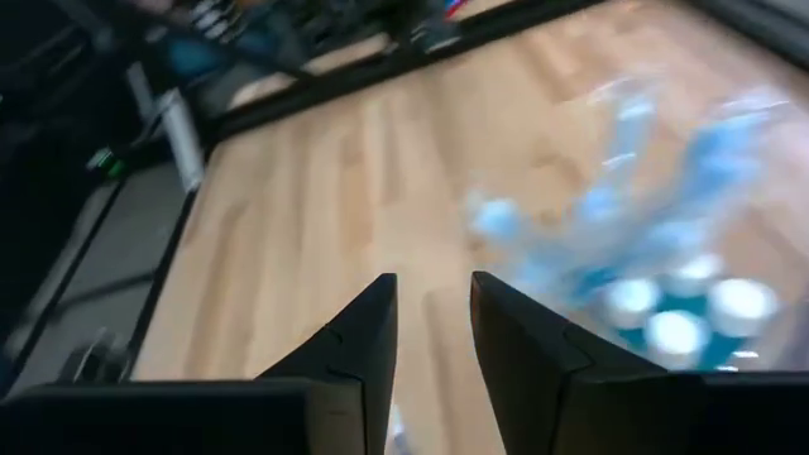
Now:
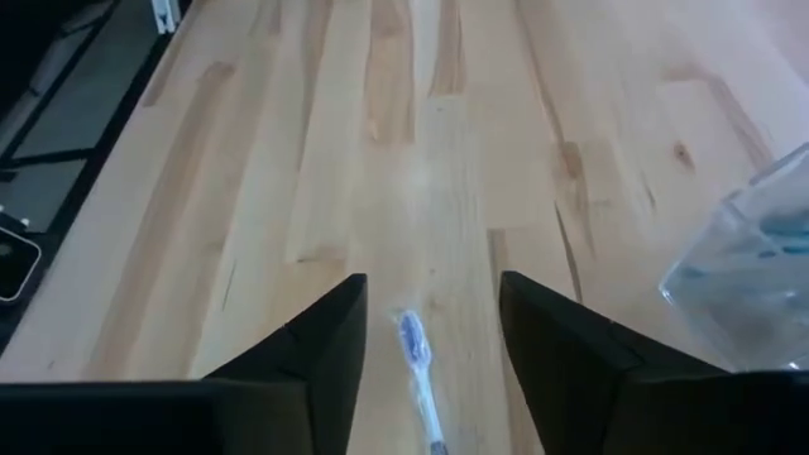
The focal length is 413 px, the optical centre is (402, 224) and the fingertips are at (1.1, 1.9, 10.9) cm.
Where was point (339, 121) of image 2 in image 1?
[322, 237]
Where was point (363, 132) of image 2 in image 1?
[339, 243]
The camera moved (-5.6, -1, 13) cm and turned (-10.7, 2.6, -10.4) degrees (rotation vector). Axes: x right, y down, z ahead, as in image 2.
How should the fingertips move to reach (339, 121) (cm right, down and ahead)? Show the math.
Same point in image 1: (322, 237)
Lens distortion: small
With the camera's turn undone = (322, 237) rotated by (10.7, -2.6, 10.4) degrees = (307, 143)
Shift in x = 307 - 339 = -32 px
Pixels from centre = 307 - 402 = -95 px
Depth = (focal length * move right - pixels from centre * move ahead) / shift = (413 * (-5.6) - (-95) * 13) / (-32) = (-2312.8 - (-1235)) / (-32) = -1077.8 / (-32) = 33.7 cm
Right of the camera = (x - centre x) * depth / focal length = (339 - 402) * 33.7 / 413 = -5.1 cm
Down from the camera = (y - centre y) * depth / focal length = (121 - 224) * 33.7 / 413 = -8.4 cm
From the fingertips = (right, down, depth) - fingertips = (-5.1, -8.4, 33.7) - (1.1, 1.9, 10.9) = (-6.2, -10.3, 22.8) cm
Between the fingers? no
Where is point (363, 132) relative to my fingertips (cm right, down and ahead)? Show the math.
Same point in image 1: (339, 243)
Lens distortion: small
With the camera's turn undone = (339, 243) rotated by (10.7, -2.6, 10.4) degrees = (324, 152)
Shift in x = 324 - 363 = -39 px
Pixels from centre = 324 - 402 = -78 px
Depth = (focal length * move right - pixels from centre * move ahead) / shift = (413 * (-5.6) - (-78) * 13) / (-39) = (-2312.8 - (-1014)) / (-39) = -1298.8 / (-39) = 33.3 cm
Right of the camera = (x - centre x) * depth / focal length = (363 - 402) * 33.3 / 413 = -3.1 cm
Down from the camera = (y - centre y) * depth / focal length = (132 - 224) * 33.3 / 413 = -7.4 cm
From the fingertips = (right, down, depth) - fingertips = (-3.1, -7.4, 33.3) - (1.1, 1.9, 10.9) = (-4.2, -9.3, 22.4) cm
Between the fingers? no
